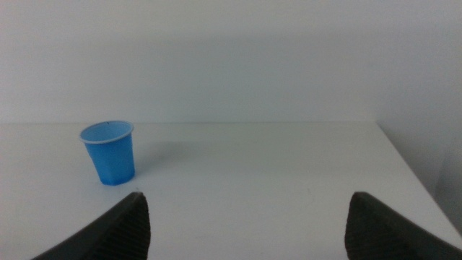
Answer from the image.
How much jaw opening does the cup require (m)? 0.058 m, roughly.
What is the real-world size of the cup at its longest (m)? I'd say 0.095 m.
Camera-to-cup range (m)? That's 0.443 m.
